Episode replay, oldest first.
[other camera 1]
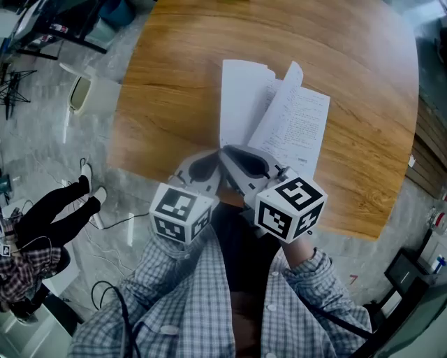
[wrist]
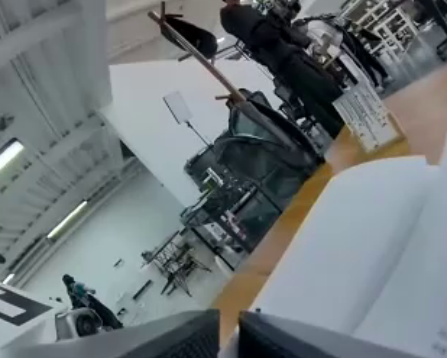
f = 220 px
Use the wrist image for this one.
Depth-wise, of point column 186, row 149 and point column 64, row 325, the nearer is point column 64, row 325.
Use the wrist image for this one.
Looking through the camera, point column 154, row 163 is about 309 centimeters away.
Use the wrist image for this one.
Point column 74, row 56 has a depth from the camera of 191 centimeters.
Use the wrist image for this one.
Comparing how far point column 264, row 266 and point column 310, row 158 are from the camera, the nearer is point column 264, row 266.
